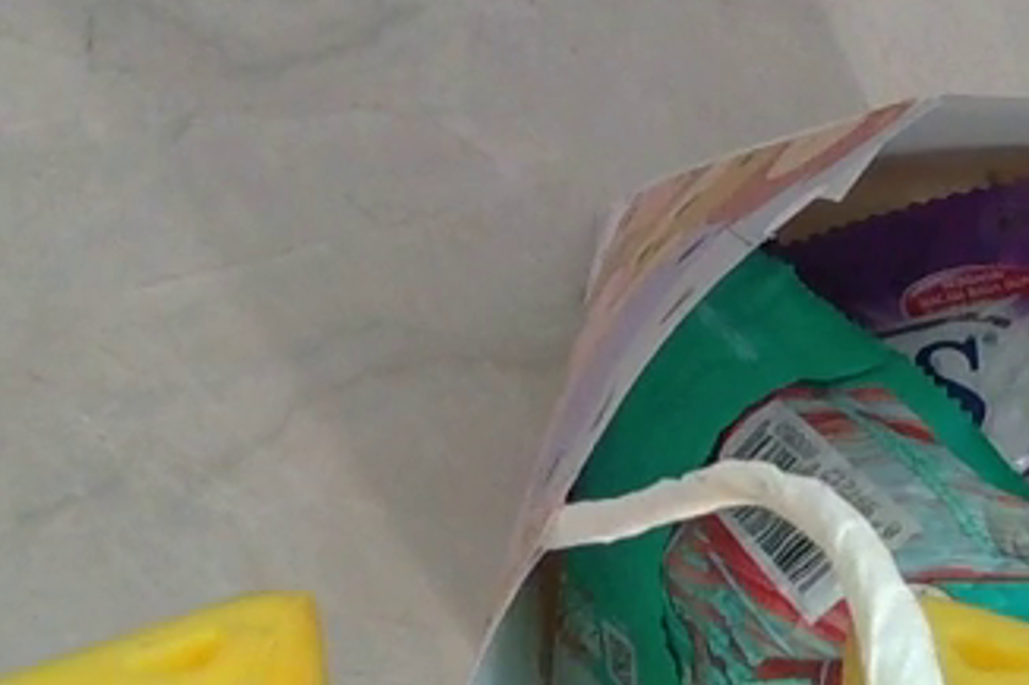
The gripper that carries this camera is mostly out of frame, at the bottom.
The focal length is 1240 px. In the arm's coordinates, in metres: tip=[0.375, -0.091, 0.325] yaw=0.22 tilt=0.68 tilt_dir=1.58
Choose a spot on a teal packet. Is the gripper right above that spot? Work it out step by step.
Teal packet: at (617, 661)
Going straight down, the gripper lands at: (420, 507)
Offset right in the picture ~ 0.021 m
Offset up in the picture ~ -0.015 m
Picture right, in the arm's axes = (cos(yaw), sin(yaw)) = (cos(0.22), sin(0.22)) = (0.976, 0.218)
Picture up, in the arm's axes = (-sin(yaw), cos(yaw)) = (-0.218, 0.976)
Move = offset right * picture right + offset up * picture up = 0.021 * (0.976, 0.218) + (-0.015) * (-0.218, 0.976) = (0.024, -0.010) m
Target = tip + move = (0.375, -0.091) + (0.024, -0.010) = (0.399, -0.101) m
Distance to move = sqrt(0.024**2 + (-0.010)**2) = 0.026 m
Lined up (within 0.02 m)? 0.026 >= 0.02, so no
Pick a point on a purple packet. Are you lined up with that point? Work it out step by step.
Purple packet: at (989, 282)
Going straight down, the gripper lands at: (420, 507)
Offset right in the picture ~ 0.096 m
Offset up in the picture ~ 0.046 m
Picture right, in the arm's axes = (cos(yaw), sin(yaw)) = (cos(0.22), sin(0.22)) = (0.976, 0.218)
Picture up, in the arm's axes = (-sin(yaw), cos(yaw)) = (-0.218, 0.976)
Move = offset right * picture right + offset up * picture up = 0.096 * (0.976, 0.218) + 0.046 * (-0.218, 0.976) = (0.084, 0.066) m
Target = tip + move = (0.375, -0.091) + (0.084, 0.066) = (0.459, -0.025) m
Distance to move = sqrt(0.084**2 + 0.066**2) = 0.107 m
Lined up (within 0.02 m)? 0.107 >= 0.02, so no
